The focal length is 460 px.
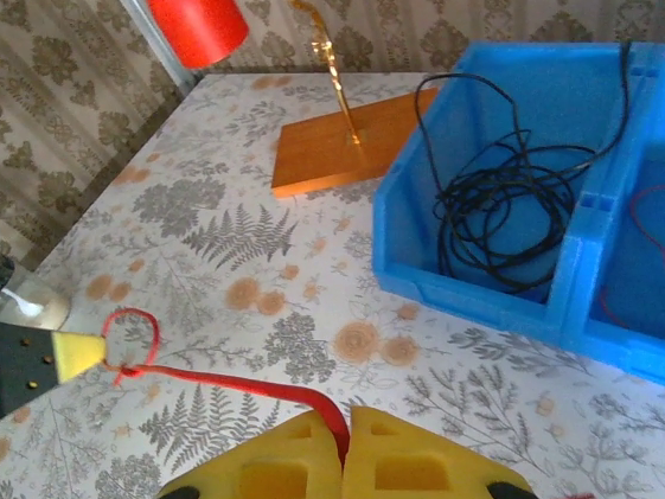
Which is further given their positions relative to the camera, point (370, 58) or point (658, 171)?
point (370, 58)

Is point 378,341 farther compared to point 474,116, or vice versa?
point 474,116

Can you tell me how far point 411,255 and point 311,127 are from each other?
0.269m

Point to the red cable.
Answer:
(227,383)

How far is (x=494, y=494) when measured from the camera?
0.196ft

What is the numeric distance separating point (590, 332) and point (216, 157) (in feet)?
1.759

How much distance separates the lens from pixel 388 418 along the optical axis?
8.2 cm

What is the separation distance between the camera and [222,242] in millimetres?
557

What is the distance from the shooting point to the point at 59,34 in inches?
27.30

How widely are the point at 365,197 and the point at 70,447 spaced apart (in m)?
0.396

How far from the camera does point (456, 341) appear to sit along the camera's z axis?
0.387 metres

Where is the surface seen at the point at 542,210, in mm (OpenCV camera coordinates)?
(197, -37, 431)

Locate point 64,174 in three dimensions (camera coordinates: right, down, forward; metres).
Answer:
(-0.426, -0.119, 0.736)

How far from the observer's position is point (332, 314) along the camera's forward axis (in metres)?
0.444

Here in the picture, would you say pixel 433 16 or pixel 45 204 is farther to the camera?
pixel 45 204

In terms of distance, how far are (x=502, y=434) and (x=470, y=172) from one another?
0.841 ft

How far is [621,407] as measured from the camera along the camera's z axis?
31.8 cm

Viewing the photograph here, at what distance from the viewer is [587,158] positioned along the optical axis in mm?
446
